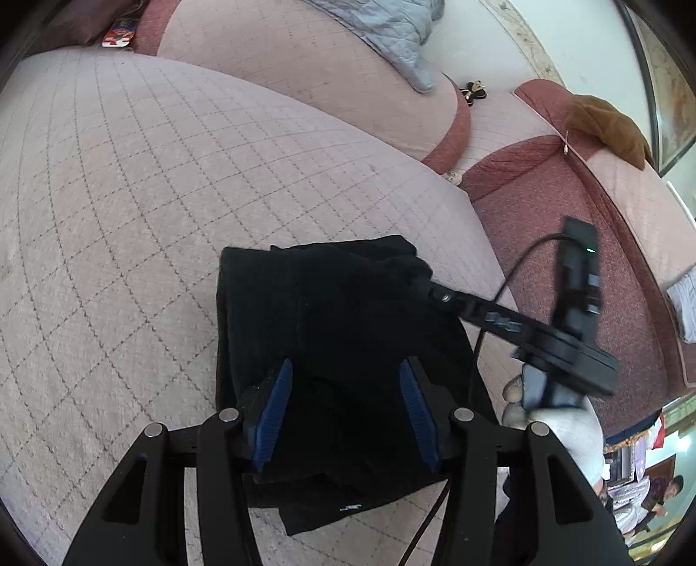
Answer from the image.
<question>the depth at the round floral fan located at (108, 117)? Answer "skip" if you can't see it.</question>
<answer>skip</answer>
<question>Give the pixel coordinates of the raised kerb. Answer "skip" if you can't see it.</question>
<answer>skip</answer>
